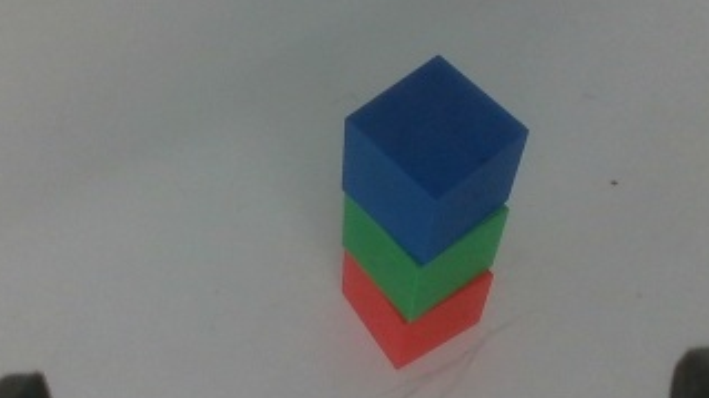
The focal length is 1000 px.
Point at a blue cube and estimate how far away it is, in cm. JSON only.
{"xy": [436, 141], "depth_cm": 36.9}
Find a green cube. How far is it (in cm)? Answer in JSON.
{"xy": [416, 285], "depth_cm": 41.5}
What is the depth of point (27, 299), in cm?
51.6
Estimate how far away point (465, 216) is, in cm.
38.7
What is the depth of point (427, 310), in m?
0.443
